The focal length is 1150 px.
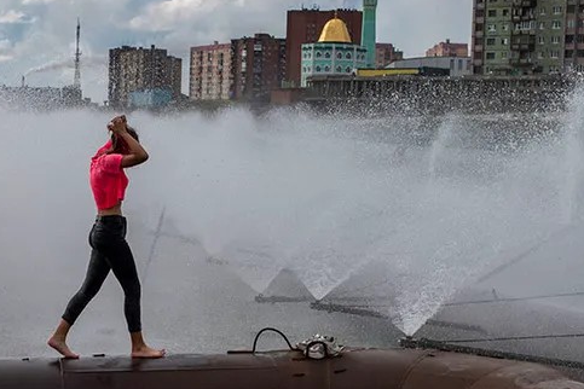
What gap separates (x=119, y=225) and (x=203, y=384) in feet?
4.88

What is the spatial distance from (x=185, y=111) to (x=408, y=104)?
87.4 feet

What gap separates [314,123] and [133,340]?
5173 centimetres

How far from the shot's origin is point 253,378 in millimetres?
6942

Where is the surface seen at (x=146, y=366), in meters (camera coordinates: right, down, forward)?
(-0.88, 1.05, 6.91)

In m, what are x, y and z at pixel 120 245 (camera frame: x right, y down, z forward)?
(-1.16, 0.35, 7.73)

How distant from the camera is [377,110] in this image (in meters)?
78.8

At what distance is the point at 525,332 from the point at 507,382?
1201cm

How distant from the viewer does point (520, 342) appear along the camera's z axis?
55.0ft

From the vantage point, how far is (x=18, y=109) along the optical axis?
4817 centimetres

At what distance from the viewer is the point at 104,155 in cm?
793

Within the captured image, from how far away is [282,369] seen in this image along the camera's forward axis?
7052 millimetres

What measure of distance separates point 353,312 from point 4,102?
30.6 m

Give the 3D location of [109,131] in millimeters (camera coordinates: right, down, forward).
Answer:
(-1274, -444, 7985)

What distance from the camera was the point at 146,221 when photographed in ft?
117

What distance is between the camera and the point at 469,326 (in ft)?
61.9

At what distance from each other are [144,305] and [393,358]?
18.8m

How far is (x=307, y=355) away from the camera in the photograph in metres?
7.16
